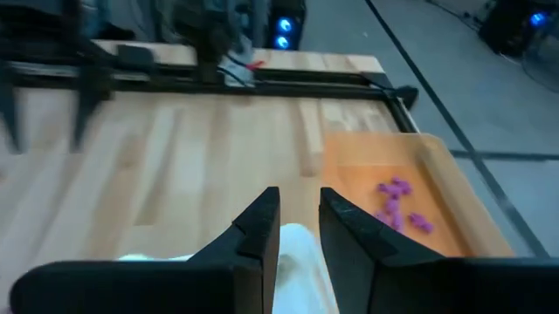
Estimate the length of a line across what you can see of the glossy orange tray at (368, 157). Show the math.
Actual size ≈ 12.8 cm
Edges: (404, 220), (447, 149)
Apparent size = sqrt((447 - 404)^2 + (220 - 149)^2) = 83 px
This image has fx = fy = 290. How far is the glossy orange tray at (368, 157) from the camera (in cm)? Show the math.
Distance from the camera = focal length * actual size / apparent size = 290 * 12.8 / 83 = 44.7 cm
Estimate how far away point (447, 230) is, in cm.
40.1
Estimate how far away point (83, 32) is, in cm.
26.3
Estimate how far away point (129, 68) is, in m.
0.282
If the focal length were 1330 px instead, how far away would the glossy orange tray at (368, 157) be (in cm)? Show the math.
Distance from the camera = focal length * actual size / apparent size = 1330 * 12.8 / 83 = 205.1 cm
